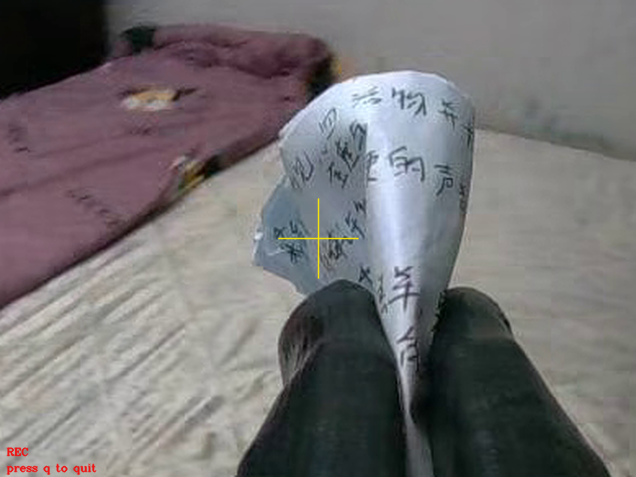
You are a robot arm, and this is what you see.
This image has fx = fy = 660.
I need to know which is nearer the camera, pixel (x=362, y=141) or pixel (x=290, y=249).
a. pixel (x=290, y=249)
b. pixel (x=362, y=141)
b.
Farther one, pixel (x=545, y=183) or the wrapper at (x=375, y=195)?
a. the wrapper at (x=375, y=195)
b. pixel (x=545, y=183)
b.
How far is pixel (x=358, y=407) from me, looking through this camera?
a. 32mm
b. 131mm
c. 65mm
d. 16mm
c.
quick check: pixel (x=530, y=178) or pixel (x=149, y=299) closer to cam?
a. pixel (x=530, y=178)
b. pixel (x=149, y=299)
b.
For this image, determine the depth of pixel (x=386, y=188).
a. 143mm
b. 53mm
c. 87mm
c.
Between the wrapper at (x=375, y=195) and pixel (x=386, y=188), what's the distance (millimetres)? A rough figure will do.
2mm
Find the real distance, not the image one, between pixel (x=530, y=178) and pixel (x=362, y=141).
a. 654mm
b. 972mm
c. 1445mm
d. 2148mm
b.
